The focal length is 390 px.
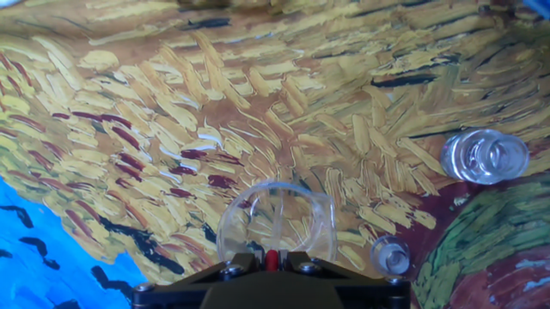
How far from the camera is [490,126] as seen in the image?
14.97 inches

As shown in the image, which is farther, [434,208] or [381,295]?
[434,208]

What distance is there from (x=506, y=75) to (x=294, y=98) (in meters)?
0.207

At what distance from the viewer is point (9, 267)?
0.383 m

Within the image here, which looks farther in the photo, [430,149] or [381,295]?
[430,149]

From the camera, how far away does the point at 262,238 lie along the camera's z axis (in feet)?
1.248

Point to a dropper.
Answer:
(272, 257)

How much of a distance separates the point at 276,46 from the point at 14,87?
0.859ft

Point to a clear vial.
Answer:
(485, 155)

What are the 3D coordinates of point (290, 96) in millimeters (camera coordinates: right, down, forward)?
(13, -54, 381)

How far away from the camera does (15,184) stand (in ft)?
1.261

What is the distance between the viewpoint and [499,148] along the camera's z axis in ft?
1.017

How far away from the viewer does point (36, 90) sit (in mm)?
384

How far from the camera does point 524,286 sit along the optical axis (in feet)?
1.238

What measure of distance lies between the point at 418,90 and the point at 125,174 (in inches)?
11.76

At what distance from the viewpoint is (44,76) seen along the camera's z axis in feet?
1.261

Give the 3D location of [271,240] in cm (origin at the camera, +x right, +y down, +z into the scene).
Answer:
(-0.6, 8.8, 38.0)

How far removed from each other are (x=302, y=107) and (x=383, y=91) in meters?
0.081

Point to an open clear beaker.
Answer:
[275, 225]

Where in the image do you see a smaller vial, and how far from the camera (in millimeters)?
[390,254], 363 millimeters
